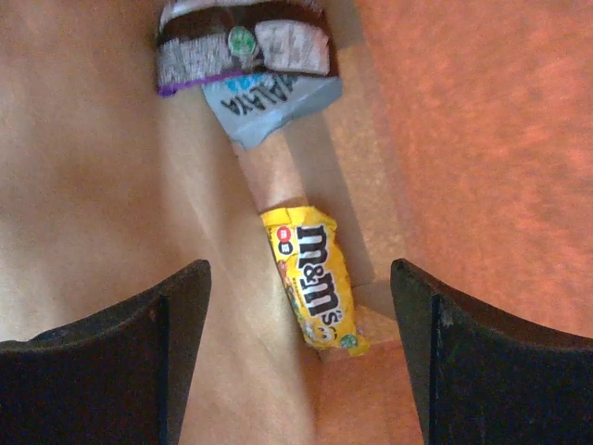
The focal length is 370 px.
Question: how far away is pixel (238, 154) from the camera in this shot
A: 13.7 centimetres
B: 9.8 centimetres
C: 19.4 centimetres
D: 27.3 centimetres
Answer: D

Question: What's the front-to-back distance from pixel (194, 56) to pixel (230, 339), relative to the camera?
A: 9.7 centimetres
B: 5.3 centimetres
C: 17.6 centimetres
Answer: B

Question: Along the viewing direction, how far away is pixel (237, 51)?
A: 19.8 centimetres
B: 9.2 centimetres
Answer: A

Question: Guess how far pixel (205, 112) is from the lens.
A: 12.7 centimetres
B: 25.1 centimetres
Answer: B

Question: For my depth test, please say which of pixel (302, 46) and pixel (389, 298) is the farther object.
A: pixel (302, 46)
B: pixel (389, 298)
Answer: B

